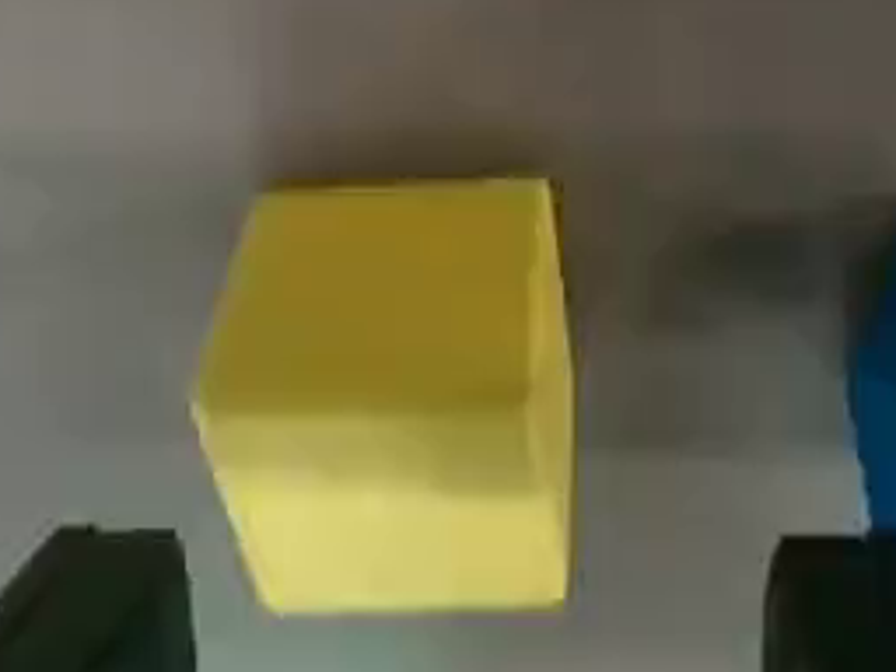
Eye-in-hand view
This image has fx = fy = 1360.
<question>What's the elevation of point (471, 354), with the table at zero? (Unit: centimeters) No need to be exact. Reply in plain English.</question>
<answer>Its height is 4 centimeters.</answer>
